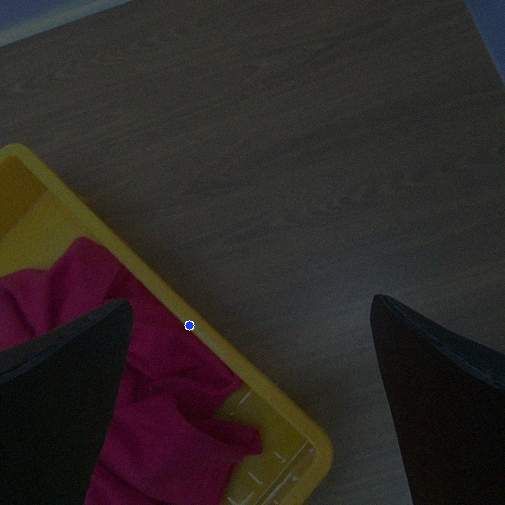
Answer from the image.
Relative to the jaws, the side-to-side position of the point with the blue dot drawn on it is 4.9 cm to the left.
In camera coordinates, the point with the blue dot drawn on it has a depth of 30.1 cm.
